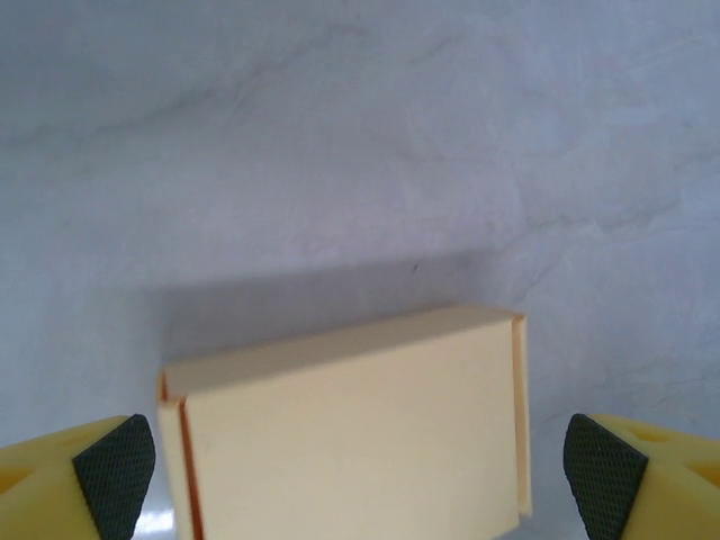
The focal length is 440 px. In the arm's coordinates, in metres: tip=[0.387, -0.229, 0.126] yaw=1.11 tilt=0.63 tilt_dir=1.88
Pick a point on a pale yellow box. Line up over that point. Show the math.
Pale yellow box: pixel (384, 430)
Where the gripper would land: (260, 365)
Offset right in the image ≈ 0.046 m
Offset up in the image ≈ -0.028 m
Image right, in the arm's axes = (cos(yaw), sin(yaw)) = (cos(1.11), sin(1.11)) = (0.445, 0.896)
Image up, in the arm's axes = (-sin(yaw), cos(yaw)) = (-0.896, 0.445)
Move = offset right × image right + offset up × image up = 0.046 × (0.445, 0.896) + (-0.028) × (-0.896, 0.445) = (0.046, 0.029) m
Target = tip + move = (0.387, -0.229) + (0.046, 0.029) = (0.433, -0.200) m
Length of the move = √(0.046² + 0.029²) = 0.054 m
Lined up before moving (within 0.02 m)? 0.054 ≥ 0.02, so no
